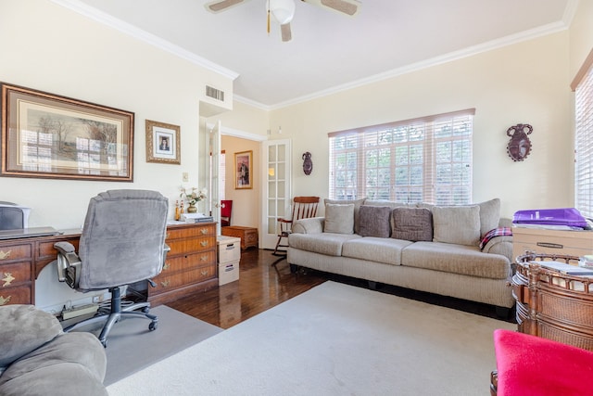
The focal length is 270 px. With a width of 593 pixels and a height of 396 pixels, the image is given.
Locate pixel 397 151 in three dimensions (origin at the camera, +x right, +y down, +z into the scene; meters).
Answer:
(1.50, -0.69, 3.98)

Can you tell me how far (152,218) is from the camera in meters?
2.05

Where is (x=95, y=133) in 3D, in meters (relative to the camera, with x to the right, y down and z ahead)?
(-1.99, -0.64, 2.64)

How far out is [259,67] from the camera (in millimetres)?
3764

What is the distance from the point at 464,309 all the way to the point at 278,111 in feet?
14.5

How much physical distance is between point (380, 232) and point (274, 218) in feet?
7.89

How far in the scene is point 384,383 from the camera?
4.94ft

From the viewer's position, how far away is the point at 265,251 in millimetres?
5164

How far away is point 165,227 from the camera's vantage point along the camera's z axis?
220cm

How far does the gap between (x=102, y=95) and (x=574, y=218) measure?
4.02 m

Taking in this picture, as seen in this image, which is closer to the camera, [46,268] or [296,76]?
[46,268]

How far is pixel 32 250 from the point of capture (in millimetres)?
1925

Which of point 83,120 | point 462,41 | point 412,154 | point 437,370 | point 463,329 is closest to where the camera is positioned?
point 437,370

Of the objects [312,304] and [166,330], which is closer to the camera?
[166,330]

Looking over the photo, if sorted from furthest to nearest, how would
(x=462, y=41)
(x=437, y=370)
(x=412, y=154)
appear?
(x=412, y=154) > (x=462, y=41) > (x=437, y=370)

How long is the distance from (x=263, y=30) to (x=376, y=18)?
1.18 meters

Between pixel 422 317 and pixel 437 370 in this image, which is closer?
pixel 437 370

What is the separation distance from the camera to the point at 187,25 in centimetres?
282

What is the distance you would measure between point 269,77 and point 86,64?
228 centimetres

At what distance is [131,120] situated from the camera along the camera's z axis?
2875 millimetres

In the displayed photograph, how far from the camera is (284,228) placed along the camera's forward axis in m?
5.16

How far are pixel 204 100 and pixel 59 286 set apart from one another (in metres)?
2.59

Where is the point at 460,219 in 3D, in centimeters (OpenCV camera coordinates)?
(188, 25, 307)
